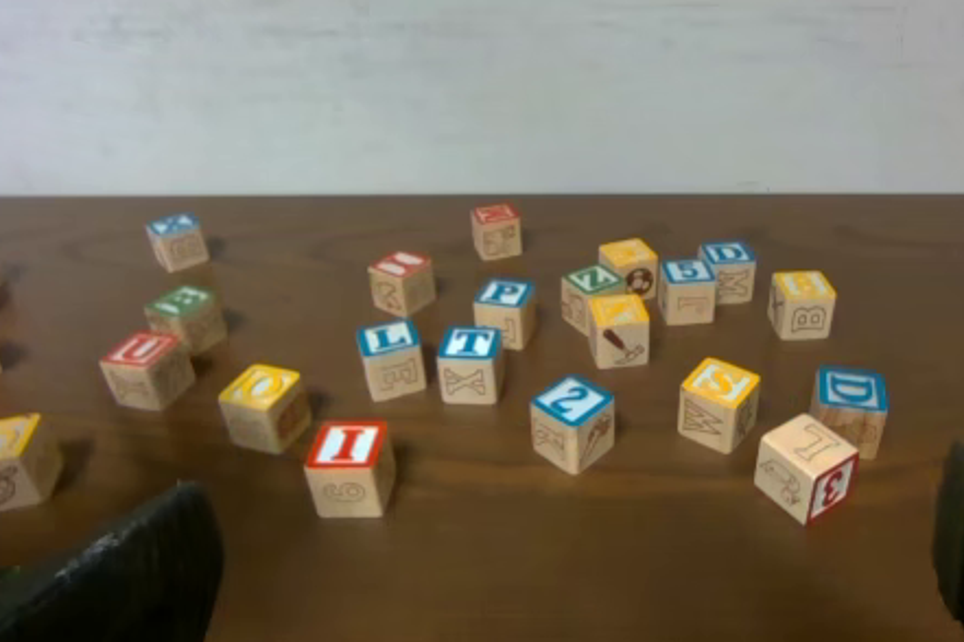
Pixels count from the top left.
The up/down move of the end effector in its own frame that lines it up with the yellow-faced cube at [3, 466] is 12.8 cm down.
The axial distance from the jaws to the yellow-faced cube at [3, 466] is 17.6 cm.
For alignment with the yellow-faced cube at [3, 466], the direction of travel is left.
